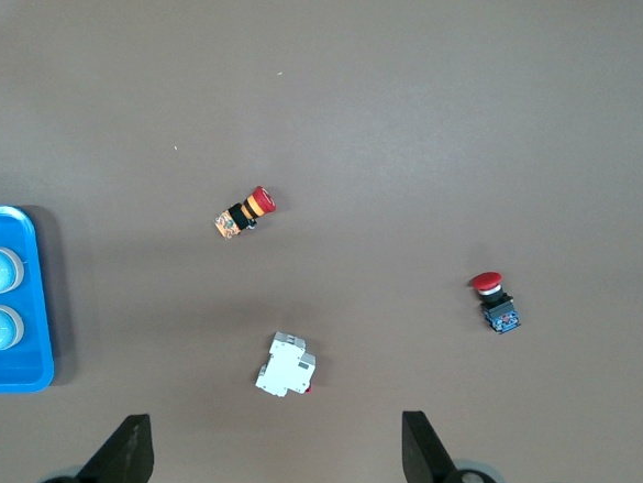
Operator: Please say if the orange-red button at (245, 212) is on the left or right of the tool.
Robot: Left
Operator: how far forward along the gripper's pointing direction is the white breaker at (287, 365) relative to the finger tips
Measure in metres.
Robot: 0.400 m
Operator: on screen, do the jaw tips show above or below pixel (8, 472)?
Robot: Above
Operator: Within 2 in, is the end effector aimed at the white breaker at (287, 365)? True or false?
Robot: False
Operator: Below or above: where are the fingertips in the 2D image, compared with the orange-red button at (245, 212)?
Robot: Below
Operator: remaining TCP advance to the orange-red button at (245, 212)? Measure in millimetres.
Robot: 398 mm
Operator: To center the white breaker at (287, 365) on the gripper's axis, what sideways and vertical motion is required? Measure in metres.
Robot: 0.009 m to the left, 0.122 m down
